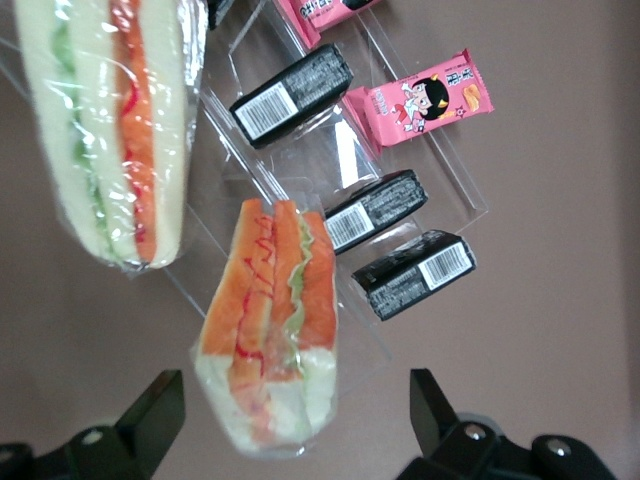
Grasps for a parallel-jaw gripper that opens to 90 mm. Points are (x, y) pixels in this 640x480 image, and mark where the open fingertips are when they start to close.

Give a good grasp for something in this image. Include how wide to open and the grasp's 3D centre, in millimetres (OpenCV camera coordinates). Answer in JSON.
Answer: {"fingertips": [[385, 220], [425, 314]], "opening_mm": 76, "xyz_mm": [58, 20, 277]}

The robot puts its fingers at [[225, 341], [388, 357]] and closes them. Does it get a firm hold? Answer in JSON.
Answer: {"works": false, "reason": "finger_hits_object"}

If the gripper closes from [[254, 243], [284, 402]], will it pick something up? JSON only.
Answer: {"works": false, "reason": "slips"}

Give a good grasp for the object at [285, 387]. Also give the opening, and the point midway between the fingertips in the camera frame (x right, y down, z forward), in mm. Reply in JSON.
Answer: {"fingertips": [[174, 366], [355, 360]], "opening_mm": 72, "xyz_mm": [-23, 49, 154]}

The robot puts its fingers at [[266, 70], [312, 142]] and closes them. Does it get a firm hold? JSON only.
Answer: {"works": true}

